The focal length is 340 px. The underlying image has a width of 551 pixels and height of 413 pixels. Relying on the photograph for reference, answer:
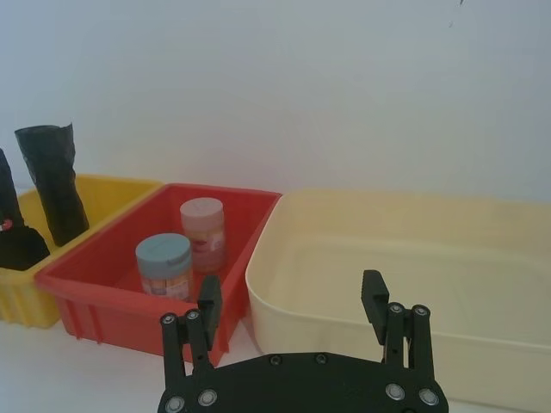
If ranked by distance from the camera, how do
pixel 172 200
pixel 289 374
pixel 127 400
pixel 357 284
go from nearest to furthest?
pixel 289 374, pixel 127 400, pixel 357 284, pixel 172 200

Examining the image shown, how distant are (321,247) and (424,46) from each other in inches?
11.03

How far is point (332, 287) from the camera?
0.395 metres

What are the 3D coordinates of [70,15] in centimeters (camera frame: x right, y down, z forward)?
(-30.6, -28.2, 49.5)

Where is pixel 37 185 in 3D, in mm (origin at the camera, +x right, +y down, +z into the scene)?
(-298, -26, 417)

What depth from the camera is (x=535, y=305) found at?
36.4 centimetres

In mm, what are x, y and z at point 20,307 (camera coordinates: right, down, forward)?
(-247, 97, 322)

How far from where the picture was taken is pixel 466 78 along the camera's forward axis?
1.350 ft

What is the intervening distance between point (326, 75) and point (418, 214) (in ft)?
0.724

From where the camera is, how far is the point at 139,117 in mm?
541

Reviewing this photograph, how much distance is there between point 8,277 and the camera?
300mm

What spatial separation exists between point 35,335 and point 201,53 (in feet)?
1.298

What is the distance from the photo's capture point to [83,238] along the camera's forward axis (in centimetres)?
35.2

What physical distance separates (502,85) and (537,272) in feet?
0.763

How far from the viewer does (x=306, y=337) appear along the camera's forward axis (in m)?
0.246

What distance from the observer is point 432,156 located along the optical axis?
458 millimetres

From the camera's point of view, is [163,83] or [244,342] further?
[163,83]

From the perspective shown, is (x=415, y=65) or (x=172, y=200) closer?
(x=415, y=65)

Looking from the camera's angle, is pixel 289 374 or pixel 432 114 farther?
pixel 432 114

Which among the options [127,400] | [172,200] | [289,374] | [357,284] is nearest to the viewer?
[289,374]

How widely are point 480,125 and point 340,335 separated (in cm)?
35.5

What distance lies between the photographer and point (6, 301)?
32.2 centimetres

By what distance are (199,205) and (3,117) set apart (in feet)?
1.529
